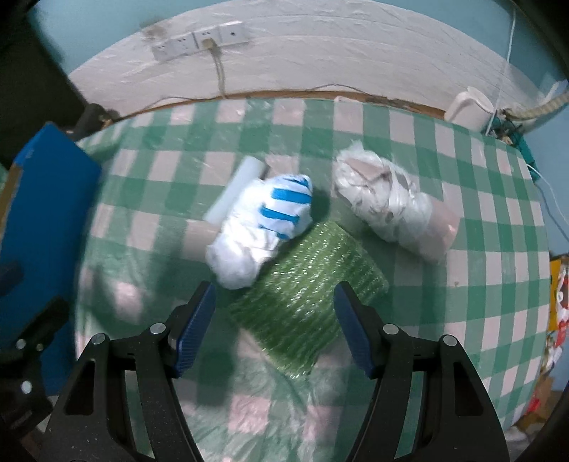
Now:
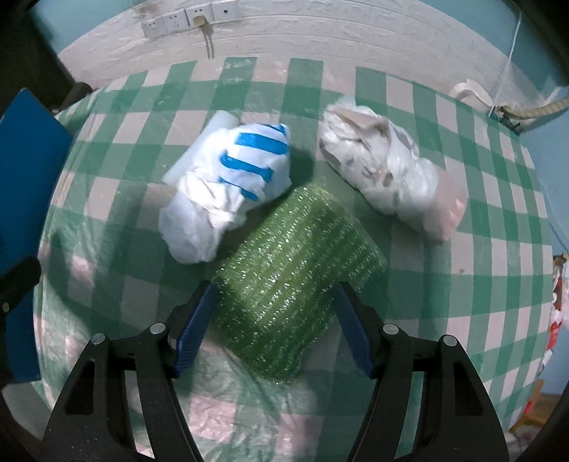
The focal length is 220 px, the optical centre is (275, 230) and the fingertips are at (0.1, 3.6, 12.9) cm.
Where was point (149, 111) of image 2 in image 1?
[180, 150]
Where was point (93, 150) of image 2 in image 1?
[130, 185]
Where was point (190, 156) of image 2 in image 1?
[230, 202]
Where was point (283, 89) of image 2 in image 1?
[301, 131]
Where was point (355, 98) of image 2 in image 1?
[363, 140]
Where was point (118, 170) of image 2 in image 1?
[157, 206]
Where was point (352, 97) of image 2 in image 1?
[360, 139]
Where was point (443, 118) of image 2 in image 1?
[441, 145]
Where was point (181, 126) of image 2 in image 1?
[213, 167]
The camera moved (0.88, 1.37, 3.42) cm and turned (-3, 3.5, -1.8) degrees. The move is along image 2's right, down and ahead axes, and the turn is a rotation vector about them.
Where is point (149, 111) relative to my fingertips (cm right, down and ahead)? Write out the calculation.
Same point in image 1: (180, 150)
Lens distortion: too large to triangulate
Depth ~ 15.5 cm
Right of the camera ~ -11.4 cm
Down from the camera ~ -10.9 cm
Offset = (right, down, depth) - fingertips = (-11.4, -10.9, 15.5) - (0.1, 3.6, 12.9) = (-11.5, -14.5, 2.6) cm
If I closed now, would that point be between the fingertips? no
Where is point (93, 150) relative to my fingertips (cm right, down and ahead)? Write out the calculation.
Same point in image 1: (130, 185)
Lens distortion: too large to triangulate
Depth ~ 14.2 cm
Right of the camera ~ -16.9 cm
Down from the camera ~ -7.4 cm
Offset = (right, down, depth) - fingertips = (-16.9, -7.4, 14.2) - (0.1, 3.6, 12.9) = (-17.0, -11.0, 1.3) cm
If I closed now, would that point be between the fingertips? no
